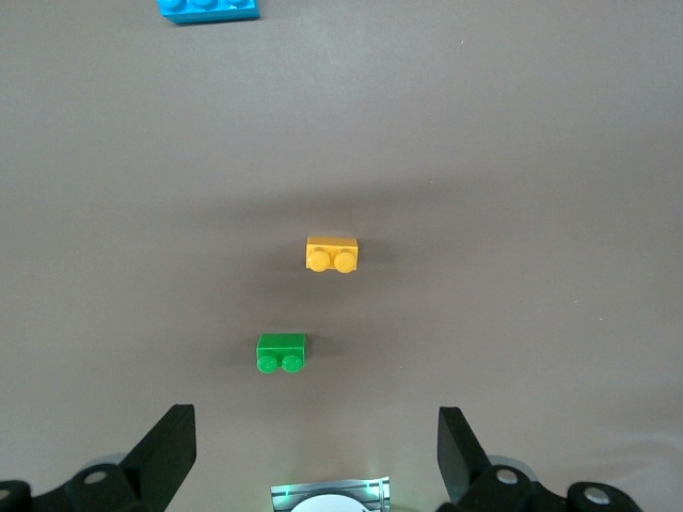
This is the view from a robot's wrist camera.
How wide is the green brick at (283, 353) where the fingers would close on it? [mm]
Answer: about 65 mm
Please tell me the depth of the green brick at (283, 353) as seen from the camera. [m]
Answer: about 0.546 m
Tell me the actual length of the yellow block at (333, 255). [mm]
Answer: about 63 mm
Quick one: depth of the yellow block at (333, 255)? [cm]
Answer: about 50.2 cm
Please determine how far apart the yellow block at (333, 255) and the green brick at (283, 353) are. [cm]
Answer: about 15.2 cm
